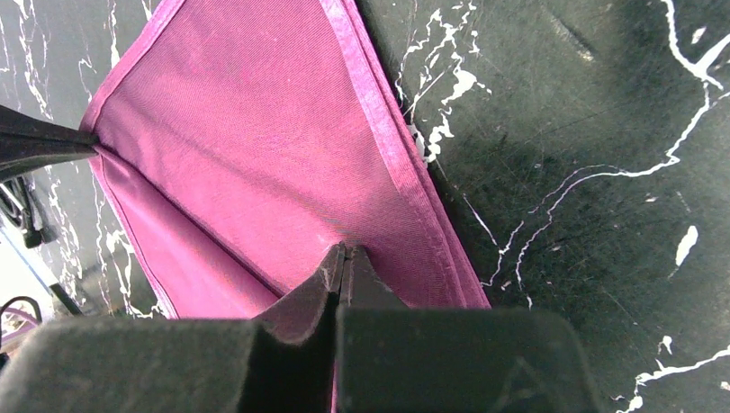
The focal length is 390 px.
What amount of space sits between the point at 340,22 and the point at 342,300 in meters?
0.084

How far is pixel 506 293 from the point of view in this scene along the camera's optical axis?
0.122 metres

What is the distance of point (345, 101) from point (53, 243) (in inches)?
18.21

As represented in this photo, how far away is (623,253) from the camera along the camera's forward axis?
0.099 metres

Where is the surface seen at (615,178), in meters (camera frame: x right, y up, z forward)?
(0.061, 0.007, 0.094)

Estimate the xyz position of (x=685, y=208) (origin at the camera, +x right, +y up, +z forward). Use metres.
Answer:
(0.073, 0.000, 0.088)

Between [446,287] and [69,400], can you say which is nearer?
[69,400]

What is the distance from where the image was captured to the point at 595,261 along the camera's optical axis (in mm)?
103

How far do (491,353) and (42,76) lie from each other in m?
0.371

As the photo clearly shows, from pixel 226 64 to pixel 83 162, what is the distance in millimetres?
211

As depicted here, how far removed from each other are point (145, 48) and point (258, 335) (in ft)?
0.650

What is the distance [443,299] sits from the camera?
13.3cm

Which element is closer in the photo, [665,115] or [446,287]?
[665,115]

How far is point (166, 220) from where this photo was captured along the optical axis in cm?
22.3

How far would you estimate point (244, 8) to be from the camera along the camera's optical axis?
0.142 meters

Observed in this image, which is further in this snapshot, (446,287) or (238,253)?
(238,253)

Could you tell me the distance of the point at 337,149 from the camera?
0.139 meters

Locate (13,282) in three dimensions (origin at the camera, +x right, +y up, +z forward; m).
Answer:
(-0.599, -0.130, 0.659)

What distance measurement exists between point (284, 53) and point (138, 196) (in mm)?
152

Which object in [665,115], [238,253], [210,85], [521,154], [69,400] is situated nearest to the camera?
[69,400]

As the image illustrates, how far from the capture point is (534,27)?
94mm

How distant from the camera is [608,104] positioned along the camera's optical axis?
90 mm

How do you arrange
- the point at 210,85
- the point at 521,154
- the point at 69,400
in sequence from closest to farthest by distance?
1. the point at 69,400
2. the point at 521,154
3. the point at 210,85
